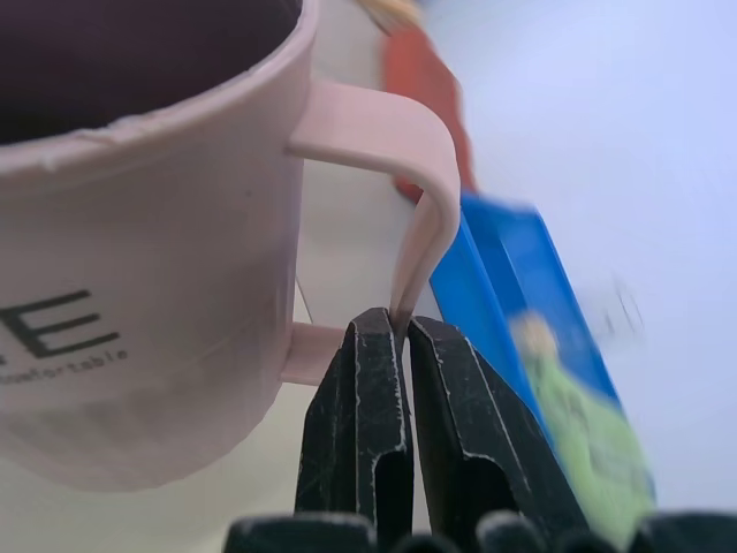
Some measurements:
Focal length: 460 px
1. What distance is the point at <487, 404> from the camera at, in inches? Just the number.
2.6
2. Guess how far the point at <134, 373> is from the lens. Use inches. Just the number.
3.0
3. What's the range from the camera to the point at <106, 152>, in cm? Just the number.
5.0
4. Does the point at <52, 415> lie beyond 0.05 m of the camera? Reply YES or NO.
YES
